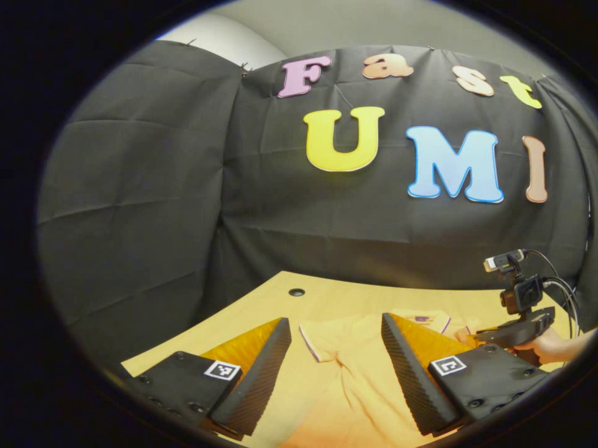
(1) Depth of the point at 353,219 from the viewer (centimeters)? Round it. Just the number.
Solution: 75
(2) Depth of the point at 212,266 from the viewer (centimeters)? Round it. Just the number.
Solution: 105
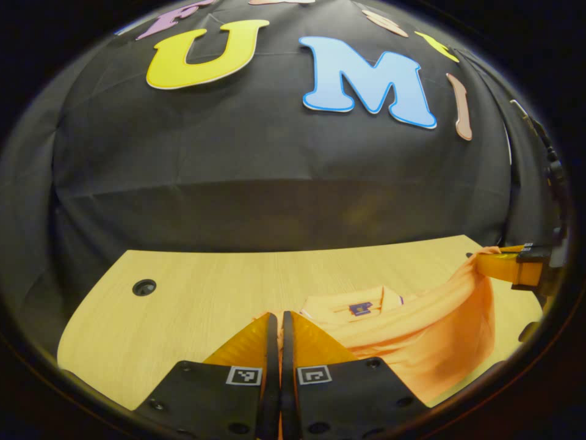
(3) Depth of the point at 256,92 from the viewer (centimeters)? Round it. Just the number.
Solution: 34
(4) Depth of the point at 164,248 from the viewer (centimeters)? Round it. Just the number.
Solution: 44
